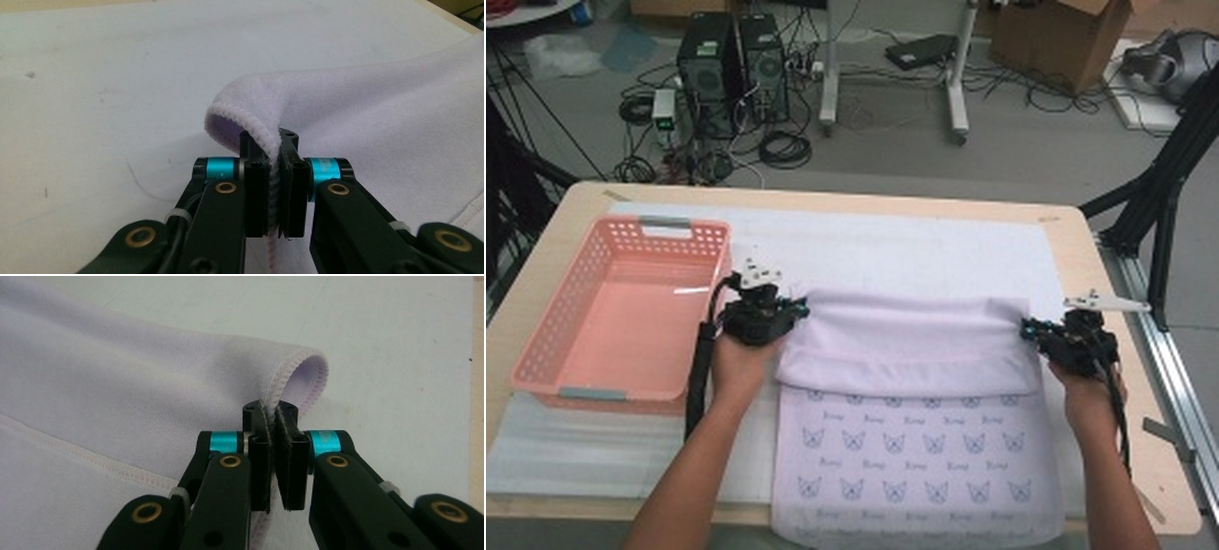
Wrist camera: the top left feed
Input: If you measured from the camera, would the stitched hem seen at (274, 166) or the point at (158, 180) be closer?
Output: The stitched hem seen at (274, 166) is nearer the lens.
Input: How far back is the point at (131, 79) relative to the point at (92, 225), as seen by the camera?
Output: Around 6.7cm deeper.
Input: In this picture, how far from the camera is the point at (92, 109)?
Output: Roughly 17.0cm from the viewpoint.
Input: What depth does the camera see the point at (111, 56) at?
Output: 20.5cm, roughly.
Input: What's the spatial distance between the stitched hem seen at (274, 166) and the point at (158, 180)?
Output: I get 8.5cm.
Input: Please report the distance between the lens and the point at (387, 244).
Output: It's about 5.1cm away.
